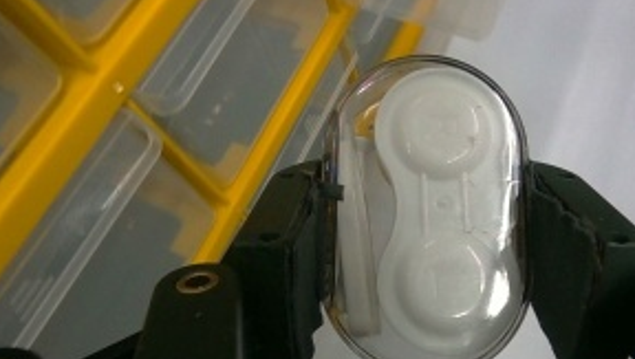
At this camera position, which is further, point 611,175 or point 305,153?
point 611,175

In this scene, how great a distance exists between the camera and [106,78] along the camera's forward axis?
0.143 meters

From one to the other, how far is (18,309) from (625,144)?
1.162 feet

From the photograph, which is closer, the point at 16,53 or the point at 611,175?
the point at 16,53

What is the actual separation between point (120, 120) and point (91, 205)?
0.087 ft

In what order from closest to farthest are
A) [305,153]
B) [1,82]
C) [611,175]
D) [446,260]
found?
1. [446,260]
2. [1,82]
3. [305,153]
4. [611,175]

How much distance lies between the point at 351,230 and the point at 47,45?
98 millimetres

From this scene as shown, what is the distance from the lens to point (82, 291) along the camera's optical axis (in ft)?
0.547

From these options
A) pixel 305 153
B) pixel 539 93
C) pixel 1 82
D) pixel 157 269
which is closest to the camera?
pixel 1 82

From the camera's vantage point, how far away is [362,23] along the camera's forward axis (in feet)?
0.902

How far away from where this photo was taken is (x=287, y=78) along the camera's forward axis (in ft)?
0.795

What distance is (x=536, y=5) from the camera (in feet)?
1.264

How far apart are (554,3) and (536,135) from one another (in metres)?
0.132

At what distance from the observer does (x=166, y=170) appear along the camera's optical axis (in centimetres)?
18.4

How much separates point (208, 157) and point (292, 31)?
76 millimetres

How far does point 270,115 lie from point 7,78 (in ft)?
0.406

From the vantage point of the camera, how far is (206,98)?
0.191 meters

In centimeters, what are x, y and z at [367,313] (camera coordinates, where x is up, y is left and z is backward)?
(-2.3, -0.9, -8.0)

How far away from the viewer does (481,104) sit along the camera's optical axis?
85 mm

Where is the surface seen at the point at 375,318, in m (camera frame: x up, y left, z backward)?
(-0.024, -0.010, -0.080)

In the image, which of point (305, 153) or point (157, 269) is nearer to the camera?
point (157, 269)

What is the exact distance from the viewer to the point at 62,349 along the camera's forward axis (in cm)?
16.6

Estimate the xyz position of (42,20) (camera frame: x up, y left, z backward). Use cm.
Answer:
(3.8, 6.5, -12.4)
